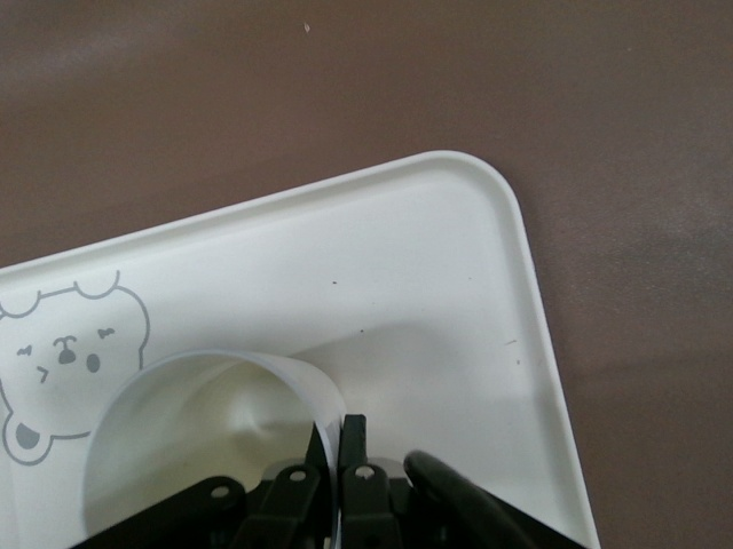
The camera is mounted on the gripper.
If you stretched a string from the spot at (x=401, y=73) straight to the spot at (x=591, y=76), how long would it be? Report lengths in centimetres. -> Straight-line distance, the spot at (x=401, y=73) to the spot at (x=591, y=76): 8.3cm.
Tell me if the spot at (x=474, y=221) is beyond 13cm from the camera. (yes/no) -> yes
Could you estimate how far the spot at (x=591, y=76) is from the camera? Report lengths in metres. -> In this image, the depth of the spot at (x=591, y=76) is roughly 0.189m.
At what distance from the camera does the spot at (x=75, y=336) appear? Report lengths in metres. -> The depth of the spot at (x=75, y=336) is 0.232m.
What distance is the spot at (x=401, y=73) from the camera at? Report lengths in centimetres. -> Relative to the camera, the spot at (x=401, y=73) sits at a depth of 20.6cm.
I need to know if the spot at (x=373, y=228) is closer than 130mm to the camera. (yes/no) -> no
